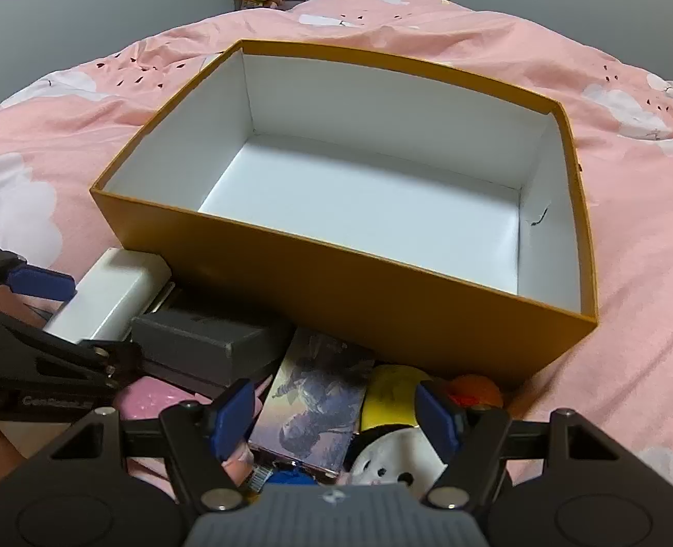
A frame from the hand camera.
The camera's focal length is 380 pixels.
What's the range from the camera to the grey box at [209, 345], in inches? About 7.7 in
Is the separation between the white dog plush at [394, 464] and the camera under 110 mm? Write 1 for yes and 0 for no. 0
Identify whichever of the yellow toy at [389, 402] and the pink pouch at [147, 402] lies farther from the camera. The yellow toy
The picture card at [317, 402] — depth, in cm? About 22.9 cm
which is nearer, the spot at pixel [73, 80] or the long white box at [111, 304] The long white box at [111, 304]
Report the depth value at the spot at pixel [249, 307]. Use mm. About 256 mm
